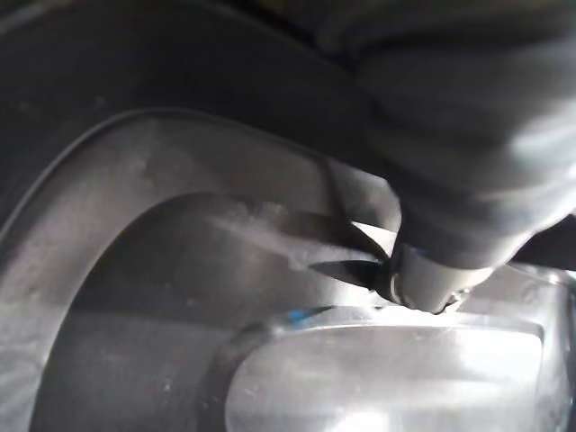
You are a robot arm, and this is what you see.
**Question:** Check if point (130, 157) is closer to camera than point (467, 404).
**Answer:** yes

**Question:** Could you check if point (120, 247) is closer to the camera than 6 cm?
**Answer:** no

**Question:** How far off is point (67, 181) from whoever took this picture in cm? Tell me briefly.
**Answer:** It's 10.0 cm away.

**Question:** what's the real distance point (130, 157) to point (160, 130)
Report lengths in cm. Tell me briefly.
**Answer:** Around 1.6 cm, point to point.

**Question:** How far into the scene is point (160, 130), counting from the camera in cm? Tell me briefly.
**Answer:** I'd estimate 10.8 cm.

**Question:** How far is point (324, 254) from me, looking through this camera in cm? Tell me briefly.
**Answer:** Looks like 11.5 cm.

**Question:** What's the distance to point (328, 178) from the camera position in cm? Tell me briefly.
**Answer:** Around 11.7 cm.

